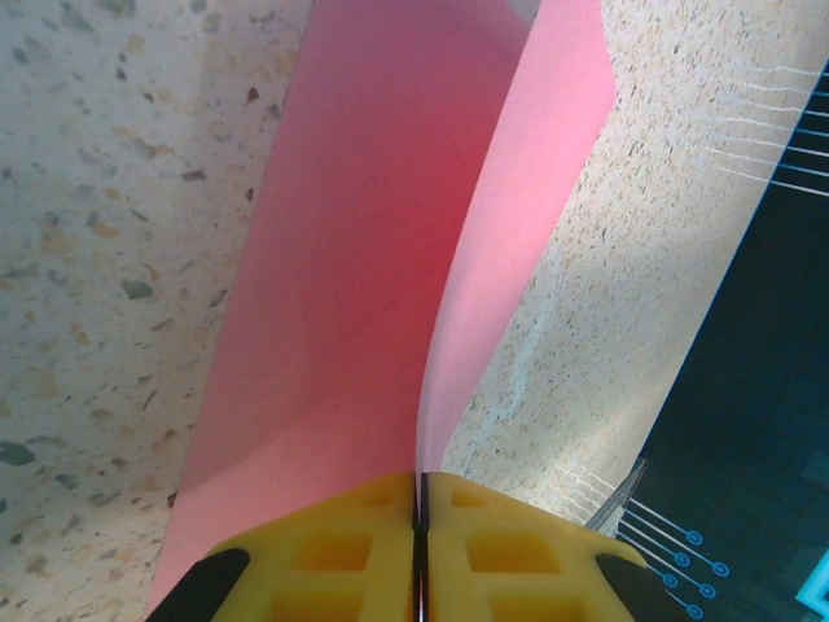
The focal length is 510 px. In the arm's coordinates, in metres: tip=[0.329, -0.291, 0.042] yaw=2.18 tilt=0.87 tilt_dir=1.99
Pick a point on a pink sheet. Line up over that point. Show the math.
Pink sheet: pixel (402, 83)
Where the gripper would land: (319, 418)
Offset right in the picture ≈ 0.028 m
Offset up in the picture ≈ 0.063 m
Picture right, in the arm's axes = (cos(yaw), sin(yaw)) = (cos(2.18), sin(2.18)) = (-0.572, 0.820)
Picture up, in the arm's axes = (-sin(yaw), cos(yaw)) = (-0.820, -0.572)
Move = offset right × picture right + offset up × picture up = 0.028 × (-0.572, 0.820) + 0.063 × (-0.820, -0.572) = (-0.068, -0.013) m
New position = tip + move = (0.329, -0.291) + (-0.068, -0.013) = (0.261, -0.304) m
Length of the move = √((-0.068)² + (-0.013)²) = 0.069 m
Lined up before the move (within 0.02 m)? 0.069 ≥ 0.02, so no
